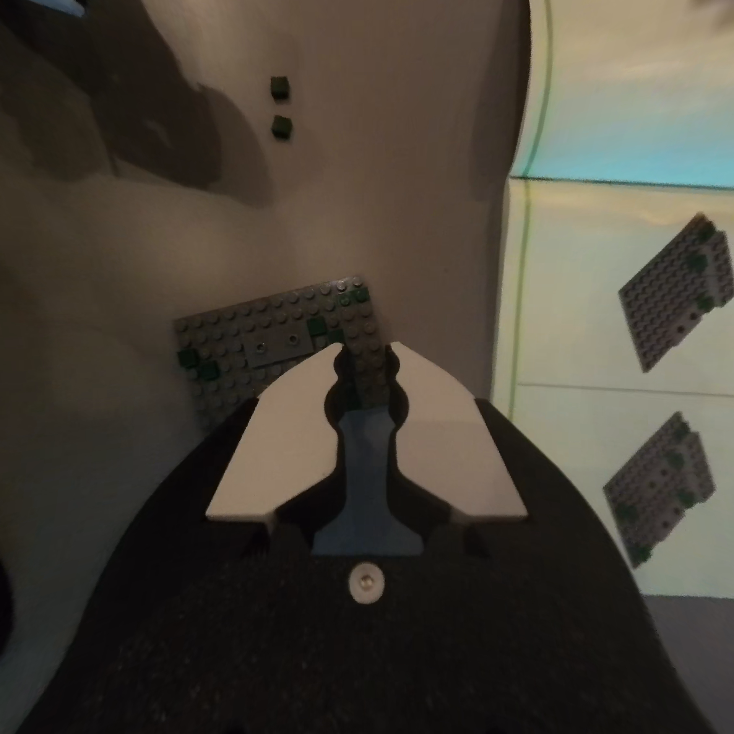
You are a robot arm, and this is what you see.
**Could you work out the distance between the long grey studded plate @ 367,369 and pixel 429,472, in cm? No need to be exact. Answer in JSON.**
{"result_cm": 8}

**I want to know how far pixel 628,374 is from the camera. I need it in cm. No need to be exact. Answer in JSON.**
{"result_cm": 15}

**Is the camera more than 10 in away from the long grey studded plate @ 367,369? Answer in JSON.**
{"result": false}

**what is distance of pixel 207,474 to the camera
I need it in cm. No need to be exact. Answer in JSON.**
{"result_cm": 7}

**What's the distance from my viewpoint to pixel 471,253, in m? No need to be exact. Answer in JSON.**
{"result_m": 0.15}

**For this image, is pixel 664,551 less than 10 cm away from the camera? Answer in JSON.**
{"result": false}

